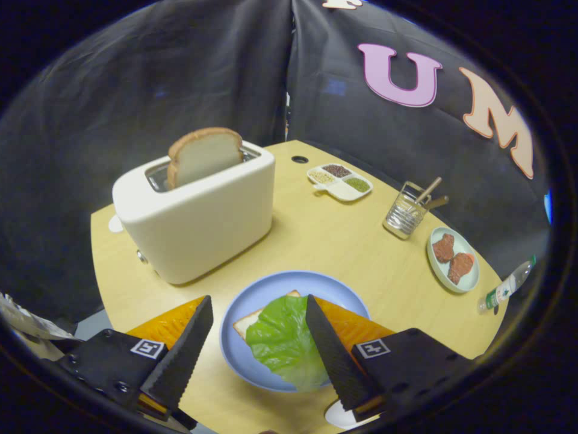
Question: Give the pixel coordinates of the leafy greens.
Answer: (283,340)

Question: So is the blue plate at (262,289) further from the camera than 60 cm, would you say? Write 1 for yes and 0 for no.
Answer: 0

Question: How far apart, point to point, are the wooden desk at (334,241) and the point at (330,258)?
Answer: About 4.7 cm, straight-line.

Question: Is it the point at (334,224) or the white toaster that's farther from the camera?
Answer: The point at (334,224) is further away.

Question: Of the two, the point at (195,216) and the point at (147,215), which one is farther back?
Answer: The point at (195,216) is further.

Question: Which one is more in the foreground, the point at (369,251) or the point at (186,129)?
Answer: That's the point at (369,251).

